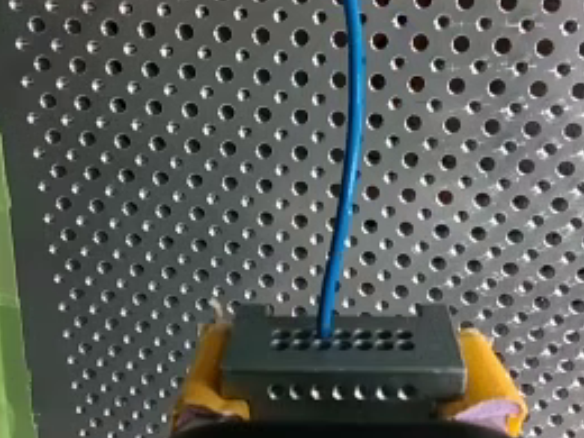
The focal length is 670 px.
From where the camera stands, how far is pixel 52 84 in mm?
382

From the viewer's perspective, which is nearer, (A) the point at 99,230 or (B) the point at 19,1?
(B) the point at 19,1

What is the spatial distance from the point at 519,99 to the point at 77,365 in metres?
0.322

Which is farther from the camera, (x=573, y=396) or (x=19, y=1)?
(x=573, y=396)

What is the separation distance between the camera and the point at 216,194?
15.32 inches

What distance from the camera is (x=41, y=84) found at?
0.383 m

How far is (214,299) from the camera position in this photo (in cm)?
41.6

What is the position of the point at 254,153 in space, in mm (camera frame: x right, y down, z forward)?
(-20, -36, 375)

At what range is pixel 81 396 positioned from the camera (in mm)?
464

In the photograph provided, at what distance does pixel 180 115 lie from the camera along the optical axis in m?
0.375

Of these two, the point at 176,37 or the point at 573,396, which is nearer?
the point at 176,37

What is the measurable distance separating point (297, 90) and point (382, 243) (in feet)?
0.320

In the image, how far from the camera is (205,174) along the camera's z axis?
0.385m

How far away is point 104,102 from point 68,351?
0.565ft

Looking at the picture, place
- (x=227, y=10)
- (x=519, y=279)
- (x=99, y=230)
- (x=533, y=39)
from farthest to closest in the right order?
(x=99, y=230) → (x=519, y=279) → (x=227, y=10) → (x=533, y=39)

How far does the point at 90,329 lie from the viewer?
0.441m

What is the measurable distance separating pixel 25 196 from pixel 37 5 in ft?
0.361

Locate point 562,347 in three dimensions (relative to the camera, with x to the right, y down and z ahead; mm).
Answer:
(159, 75, 387)

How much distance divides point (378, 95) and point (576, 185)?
0.375 feet

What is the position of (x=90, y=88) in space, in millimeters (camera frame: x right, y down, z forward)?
(-108, -70, 379)

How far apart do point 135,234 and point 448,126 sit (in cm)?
19.2

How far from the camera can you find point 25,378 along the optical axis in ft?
1.530

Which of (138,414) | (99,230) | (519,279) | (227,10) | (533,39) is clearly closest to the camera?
(533,39)
